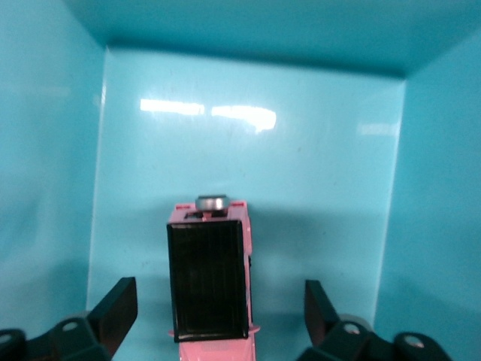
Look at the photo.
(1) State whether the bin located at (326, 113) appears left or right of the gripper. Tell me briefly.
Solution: Hmm, right.
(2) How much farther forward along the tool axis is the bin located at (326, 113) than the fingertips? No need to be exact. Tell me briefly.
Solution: 58 mm in the pointing direction.
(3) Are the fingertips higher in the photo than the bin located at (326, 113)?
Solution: No.
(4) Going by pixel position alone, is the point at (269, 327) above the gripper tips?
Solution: No.
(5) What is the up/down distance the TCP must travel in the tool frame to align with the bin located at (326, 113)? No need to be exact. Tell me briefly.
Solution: That's 103 mm up, gripper frame.
